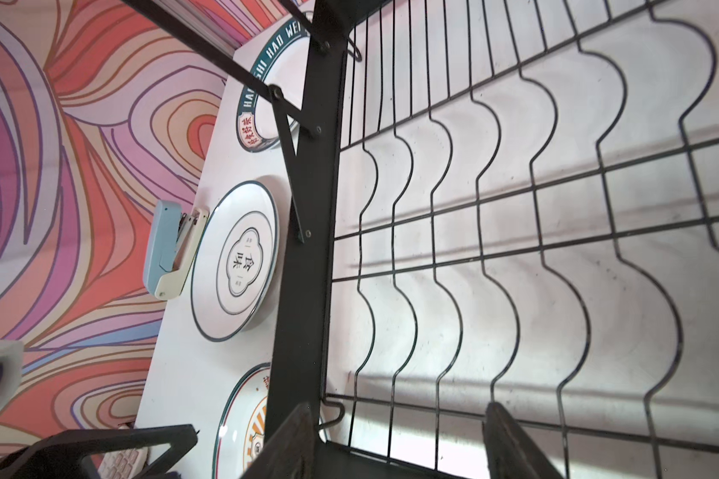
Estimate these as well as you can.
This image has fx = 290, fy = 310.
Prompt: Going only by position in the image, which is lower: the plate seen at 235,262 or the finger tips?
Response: In the image, the finger tips appear lower than the plate seen at 235,262.

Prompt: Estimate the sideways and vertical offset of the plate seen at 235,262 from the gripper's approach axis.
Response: The gripper should go 8.7in to the left and 4.2in down.

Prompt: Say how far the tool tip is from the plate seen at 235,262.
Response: About 15.4in from the plate seen at 235,262.

